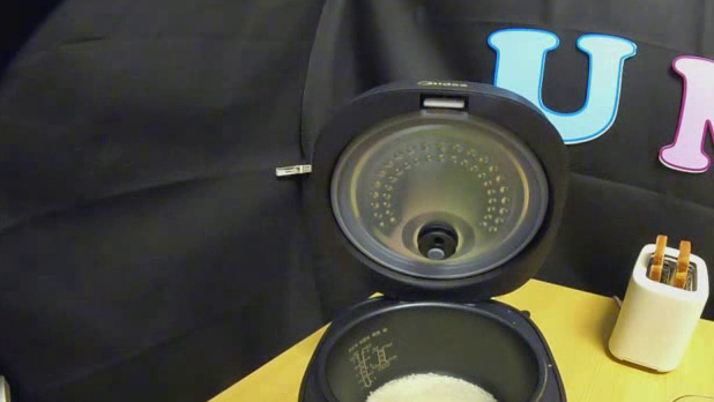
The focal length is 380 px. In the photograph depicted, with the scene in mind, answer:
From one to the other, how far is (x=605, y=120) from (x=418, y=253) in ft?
1.886

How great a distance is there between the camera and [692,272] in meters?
0.391

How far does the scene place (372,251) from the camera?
1.267 feet

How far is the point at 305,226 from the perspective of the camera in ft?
3.665

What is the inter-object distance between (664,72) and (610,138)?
0.219m

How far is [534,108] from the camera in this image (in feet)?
0.833

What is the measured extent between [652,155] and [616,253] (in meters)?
0.264

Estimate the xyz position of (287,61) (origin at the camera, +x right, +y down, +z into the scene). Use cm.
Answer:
(-23.2, -44.5, 98.0)

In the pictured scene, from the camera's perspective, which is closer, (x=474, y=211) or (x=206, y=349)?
(x=474, y=211)

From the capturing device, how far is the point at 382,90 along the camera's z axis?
0.915 ft

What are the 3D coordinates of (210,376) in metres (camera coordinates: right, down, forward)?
(-0.444, 0.479, 0.850)

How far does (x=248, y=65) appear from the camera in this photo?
0.893 meters

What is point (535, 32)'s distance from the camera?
708 millimetres

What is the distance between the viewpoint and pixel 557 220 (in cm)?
29.9

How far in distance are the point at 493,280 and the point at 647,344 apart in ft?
0.959

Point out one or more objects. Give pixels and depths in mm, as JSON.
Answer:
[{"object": "toaster", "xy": [659, 315], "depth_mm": 350}]

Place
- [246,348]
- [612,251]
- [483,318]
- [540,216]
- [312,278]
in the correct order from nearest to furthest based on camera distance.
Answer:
[540,216]
[483,318]
[612,251]
[246,348]
[312,278]

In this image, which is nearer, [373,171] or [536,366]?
[536,366]
